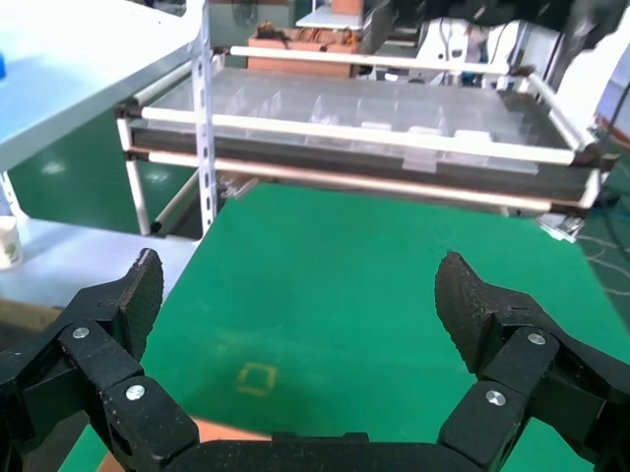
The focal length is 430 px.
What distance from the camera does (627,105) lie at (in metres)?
2.961

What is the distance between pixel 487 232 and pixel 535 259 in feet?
0.264

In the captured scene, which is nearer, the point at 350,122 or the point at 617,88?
the point at 350,122

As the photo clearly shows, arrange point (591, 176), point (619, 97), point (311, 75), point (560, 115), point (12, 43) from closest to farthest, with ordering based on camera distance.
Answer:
point (12, 43), point (591, 176), point (560, 115), point (311, 75), point (619, 97)

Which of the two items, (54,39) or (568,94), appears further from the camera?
(568,94)

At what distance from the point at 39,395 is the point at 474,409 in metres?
0.093

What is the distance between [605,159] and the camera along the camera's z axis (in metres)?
0.851

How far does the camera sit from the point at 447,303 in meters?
0.151

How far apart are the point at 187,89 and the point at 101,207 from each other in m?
1.184

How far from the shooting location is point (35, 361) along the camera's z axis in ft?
0.309

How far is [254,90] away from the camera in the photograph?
121.4 cm

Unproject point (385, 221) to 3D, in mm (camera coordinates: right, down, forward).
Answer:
(114, -23, 720)

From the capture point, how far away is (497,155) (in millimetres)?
914

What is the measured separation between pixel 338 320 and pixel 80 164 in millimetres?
2314

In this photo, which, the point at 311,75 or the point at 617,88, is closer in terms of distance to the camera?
the point at 311,75

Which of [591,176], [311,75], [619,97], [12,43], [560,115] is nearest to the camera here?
[12,43]

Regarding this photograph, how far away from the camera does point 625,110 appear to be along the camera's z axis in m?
2.969

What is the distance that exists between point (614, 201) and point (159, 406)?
2839 millimetres

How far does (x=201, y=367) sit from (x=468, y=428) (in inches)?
16.87

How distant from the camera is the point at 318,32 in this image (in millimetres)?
1710

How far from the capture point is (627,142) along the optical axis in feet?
9.584

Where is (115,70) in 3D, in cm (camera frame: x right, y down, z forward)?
(-20.7, -17.2, 42.7)

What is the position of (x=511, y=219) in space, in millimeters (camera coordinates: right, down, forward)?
(333, -28, 763)
